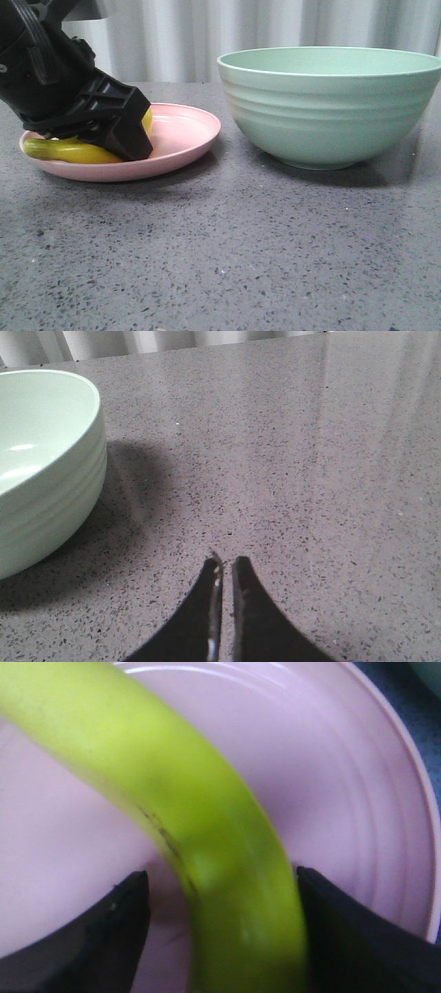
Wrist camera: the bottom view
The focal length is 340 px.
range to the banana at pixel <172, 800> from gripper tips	0.043 m.
